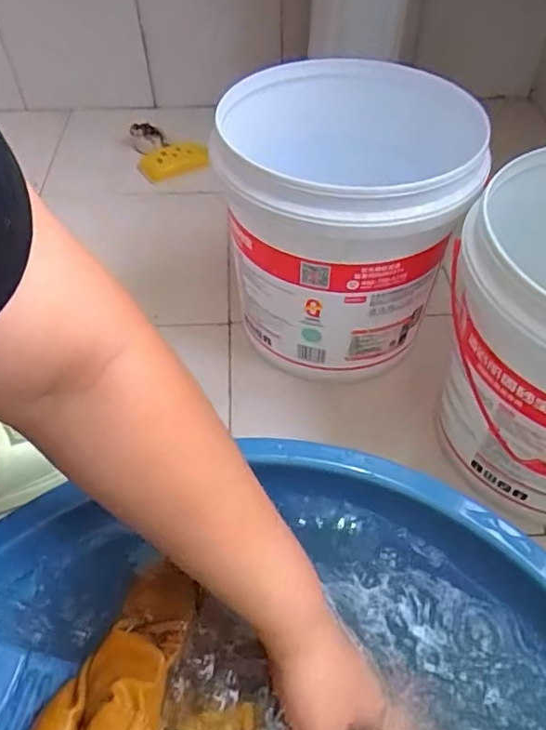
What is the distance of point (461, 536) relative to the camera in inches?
16.30

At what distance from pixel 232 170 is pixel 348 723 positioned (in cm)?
42.7

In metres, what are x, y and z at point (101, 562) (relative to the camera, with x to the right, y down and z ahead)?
(-0.120, 0.138, 0.401)

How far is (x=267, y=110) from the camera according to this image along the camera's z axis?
66.0 cm

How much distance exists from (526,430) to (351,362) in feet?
0.705

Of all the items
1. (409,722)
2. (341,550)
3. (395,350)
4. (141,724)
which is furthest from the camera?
(395,350)

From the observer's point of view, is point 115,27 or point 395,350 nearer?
point 395,350

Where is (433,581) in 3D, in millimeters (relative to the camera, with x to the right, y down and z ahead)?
(110, 148, 389)

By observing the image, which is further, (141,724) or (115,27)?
(115,27)

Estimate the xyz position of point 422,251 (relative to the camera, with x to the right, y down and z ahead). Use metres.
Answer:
(0.139, -0.106, 0.532)

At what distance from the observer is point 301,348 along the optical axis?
2.066 ft

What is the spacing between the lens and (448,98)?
595mm

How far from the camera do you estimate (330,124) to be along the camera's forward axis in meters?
0.646

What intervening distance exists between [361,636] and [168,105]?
1110mm

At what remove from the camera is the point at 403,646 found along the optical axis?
1.187 feet

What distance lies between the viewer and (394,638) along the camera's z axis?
363mm

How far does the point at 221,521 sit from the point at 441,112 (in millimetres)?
502

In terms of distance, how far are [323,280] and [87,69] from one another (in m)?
0.860

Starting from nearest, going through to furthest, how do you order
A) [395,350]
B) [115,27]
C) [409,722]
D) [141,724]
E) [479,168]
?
1. [141,724]
2. [409,722]
3. [479,168]
4. [395,350]
5. [115,27]

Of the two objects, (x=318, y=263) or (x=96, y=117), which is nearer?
(x=318, y=263)

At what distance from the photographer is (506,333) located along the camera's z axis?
427 millimetres

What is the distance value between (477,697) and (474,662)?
0.021 m

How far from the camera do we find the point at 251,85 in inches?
24.91
